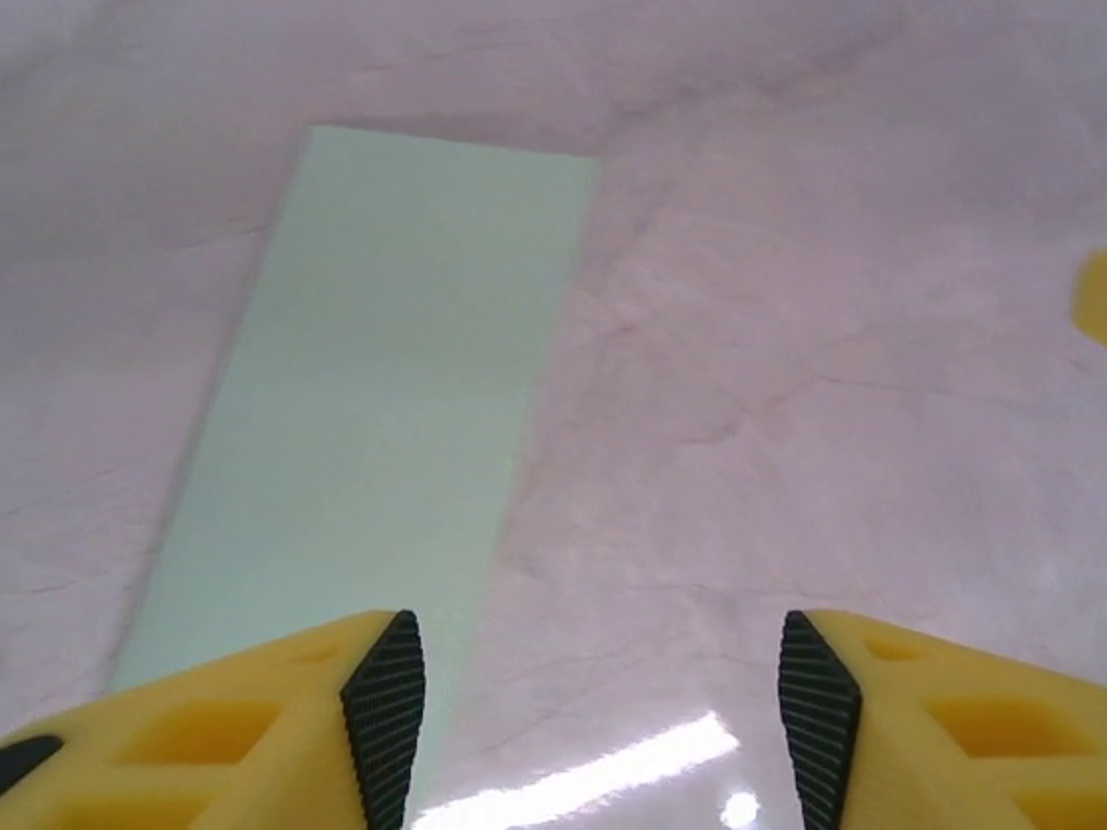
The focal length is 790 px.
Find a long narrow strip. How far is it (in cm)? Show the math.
Position in the image: (375, 414)
Edge pixels: (216, 387), (513, 467)
Size in the image = sqrt((513 - 216)^2 + (467 - 387)^2) = 308 px
Real size: about 9.5 cm
Depth = focal length * real size / size in the image = 790 * 9.5 / 308 = 24.4 cm
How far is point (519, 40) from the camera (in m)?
0.283
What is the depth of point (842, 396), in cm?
30.9
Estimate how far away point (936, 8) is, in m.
0.355
